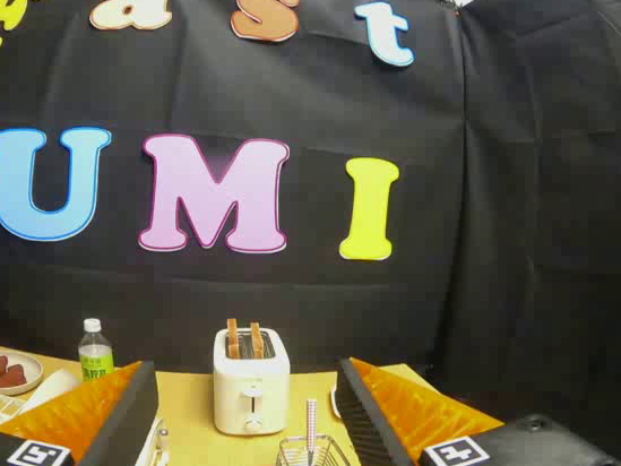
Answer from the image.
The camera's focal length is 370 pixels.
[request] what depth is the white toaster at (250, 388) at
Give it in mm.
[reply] Roughly 513 mm.
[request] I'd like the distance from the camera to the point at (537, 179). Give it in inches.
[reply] That's 32.5 in.
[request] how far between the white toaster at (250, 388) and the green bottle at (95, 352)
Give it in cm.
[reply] Somewhere around 27.3 cm.
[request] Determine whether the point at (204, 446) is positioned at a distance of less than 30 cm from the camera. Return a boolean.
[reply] False
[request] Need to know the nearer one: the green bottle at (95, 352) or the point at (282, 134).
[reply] The green bottle at (95, 352), it seems.
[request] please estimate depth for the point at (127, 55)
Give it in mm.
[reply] Roughly 755 mm.
